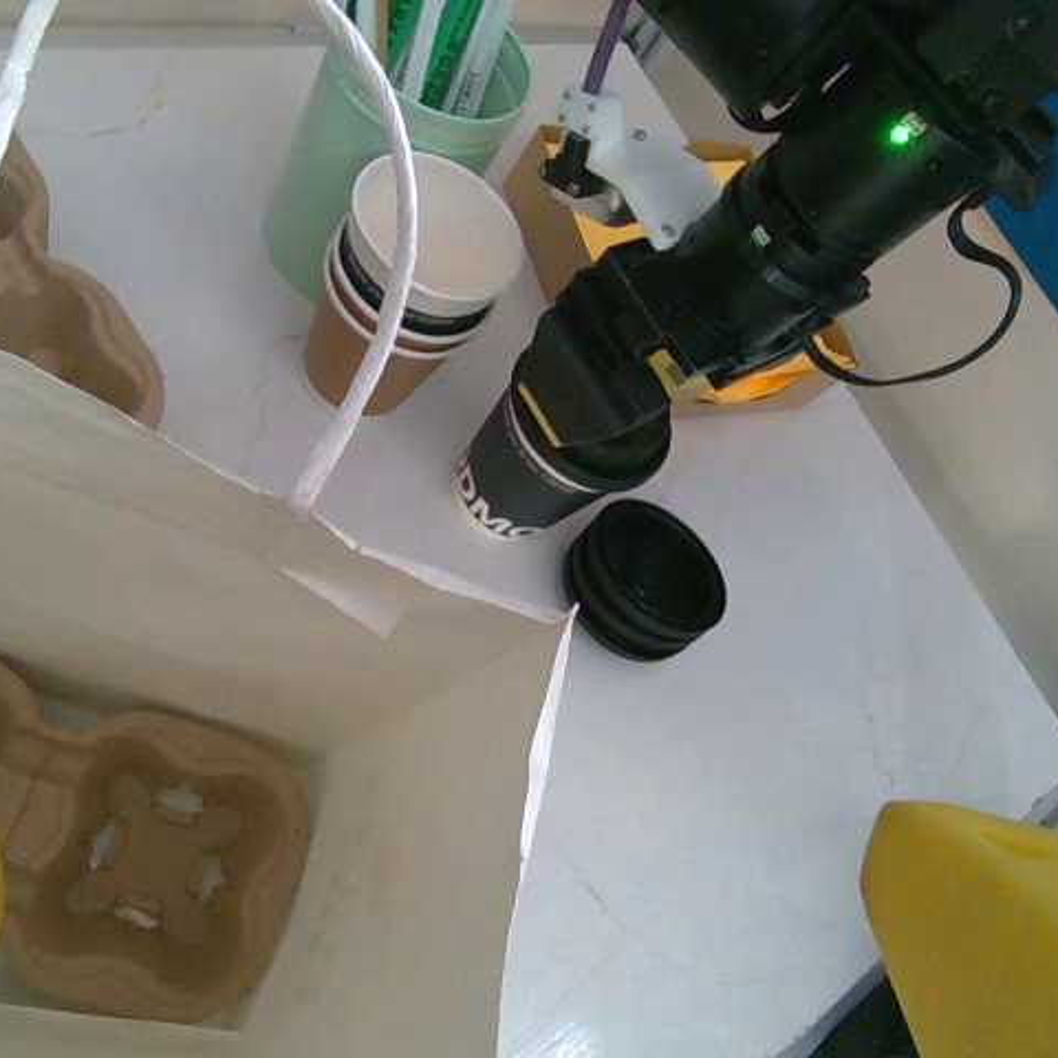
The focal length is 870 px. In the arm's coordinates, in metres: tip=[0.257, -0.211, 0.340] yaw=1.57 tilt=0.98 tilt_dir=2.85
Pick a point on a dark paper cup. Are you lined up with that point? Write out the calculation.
Dark paper cup: pixel (508, 499)
Going straight down, the gripper lands at: (135, 939)
Error right in the image ≈ 0.163 m
Error up in the image ≈ 0.215 m
Image right, in the arm's axes = (cos(yaw), sin(yaw)) = (cos(1.57), sin(1.57)) = (0.001, 1.000)
Image up, in the arm's axes = (-sin(yaw), cos(yaw)) = (-1.000, 0.001)
Move = error right · image right + error up · image up = 0.163 · (0.001, 1.000) + 0.215 · (-1.000, 0.001) = (-0.215, 0.163) m
New position = tip + move = (0.257, -0.211) + (-0.215, 0.163) = (0.042, -0.048) m
Distance to move = √((-0.215)² + 0.163²) = 0.270 m
Lined up (within 0.02 m)? 0.270 ≥ 0.02, so no
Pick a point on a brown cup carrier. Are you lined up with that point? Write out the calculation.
Brown cup carrier: pixel (18, 772)
Going straight down, the gripper lands at: (135, 939)
Error right in the image ≈ -0.053 m
Error up in the image ≈ 0.058 m
Image right, in the arm's axes = (cos(yaw), sin(yaw)) = (cos(1.57), sin(1.57)) = (0.001, 1.000)
Image up, in the arm's axes = (-sin(yaw), cos(yaw)) = (-1.000, 0.001)
Move = error right · image right + error up · image up = -0.053 · (0.001, 1.000) + 0.058 · (-1.000, 0.001) = (-0.058, -0.053) m
New position = tip + move = (0.257, -0.211) + (-0.058, -0.053) = (0.199, -0.264) m
Distance to move = √((-0.058)² + (-0.053)²) = 0.079 m
Lined up (within 0.02 m)? 0.079 ≥ 0.02, so no
